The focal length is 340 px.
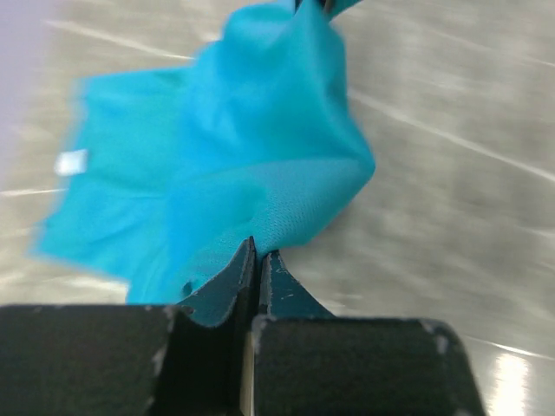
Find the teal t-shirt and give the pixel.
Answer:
(260, 156)

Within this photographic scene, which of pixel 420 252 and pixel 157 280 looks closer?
pixel 420 252

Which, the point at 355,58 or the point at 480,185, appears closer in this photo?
the point at 480,185

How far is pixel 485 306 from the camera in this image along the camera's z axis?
22.1 centimetres

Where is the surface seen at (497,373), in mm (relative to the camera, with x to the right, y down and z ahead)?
(139, 102, 211)

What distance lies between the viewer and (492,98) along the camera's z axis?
24.7cm

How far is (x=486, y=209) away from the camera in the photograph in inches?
9.15

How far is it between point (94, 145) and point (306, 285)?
29.2 centimetres

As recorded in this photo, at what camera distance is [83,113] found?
403 millimetres

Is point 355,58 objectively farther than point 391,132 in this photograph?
Yes

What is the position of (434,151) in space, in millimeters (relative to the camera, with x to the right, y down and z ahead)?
(118, -44, 253)

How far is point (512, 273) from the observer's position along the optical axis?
0.22 m

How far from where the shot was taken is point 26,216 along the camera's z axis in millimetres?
402

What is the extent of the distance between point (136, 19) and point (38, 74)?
159mm

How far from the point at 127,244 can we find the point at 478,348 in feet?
1.01

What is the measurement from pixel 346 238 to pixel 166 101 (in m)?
0.23

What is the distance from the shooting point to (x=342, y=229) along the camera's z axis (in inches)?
10.43

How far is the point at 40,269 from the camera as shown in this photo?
1.226 feet
